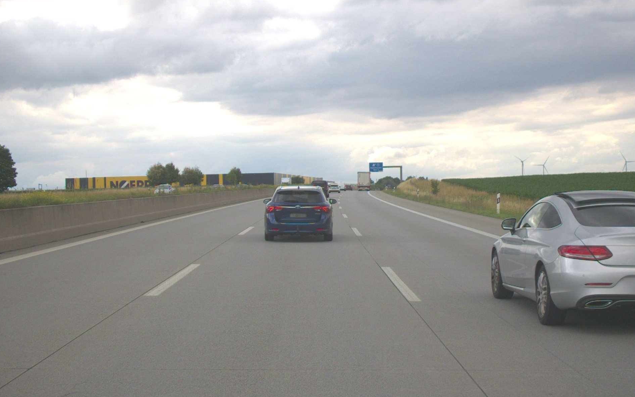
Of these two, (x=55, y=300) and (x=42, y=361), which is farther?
(x=55, y=300)

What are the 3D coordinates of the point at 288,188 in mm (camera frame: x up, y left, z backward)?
(237, 709, -28267)

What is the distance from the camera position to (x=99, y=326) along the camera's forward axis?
479 inches

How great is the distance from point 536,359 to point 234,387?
2894 millimetres

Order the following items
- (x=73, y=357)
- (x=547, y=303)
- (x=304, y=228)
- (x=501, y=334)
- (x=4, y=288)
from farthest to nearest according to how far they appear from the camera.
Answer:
(x=304, y=228) → (x=4, y=288) → (x=547, y=303) → (x=501, y=334) → (x=73, y=357)

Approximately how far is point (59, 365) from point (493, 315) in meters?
5.62

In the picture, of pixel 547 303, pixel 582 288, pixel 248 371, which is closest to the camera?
pixel 248 371

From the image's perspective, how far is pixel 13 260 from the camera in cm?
2202

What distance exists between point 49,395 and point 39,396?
2.9 inches

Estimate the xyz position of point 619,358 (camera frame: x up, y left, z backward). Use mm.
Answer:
(-1385, -2640, -10048)

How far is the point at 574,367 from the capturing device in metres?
9.66

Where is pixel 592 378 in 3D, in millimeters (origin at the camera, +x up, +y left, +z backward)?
(-1400, -2154, -9009)

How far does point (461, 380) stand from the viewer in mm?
8953

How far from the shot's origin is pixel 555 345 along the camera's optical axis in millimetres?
10895

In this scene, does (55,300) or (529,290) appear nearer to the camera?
(529,290)

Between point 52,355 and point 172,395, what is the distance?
2195 mm

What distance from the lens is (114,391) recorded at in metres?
8.31

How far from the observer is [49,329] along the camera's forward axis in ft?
38.7

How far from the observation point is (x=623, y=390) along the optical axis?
8.56m

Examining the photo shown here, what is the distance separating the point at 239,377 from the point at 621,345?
3.91 metres

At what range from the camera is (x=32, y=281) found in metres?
17.4

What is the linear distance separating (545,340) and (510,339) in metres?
0.34

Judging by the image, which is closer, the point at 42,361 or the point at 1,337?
the point at 42,361
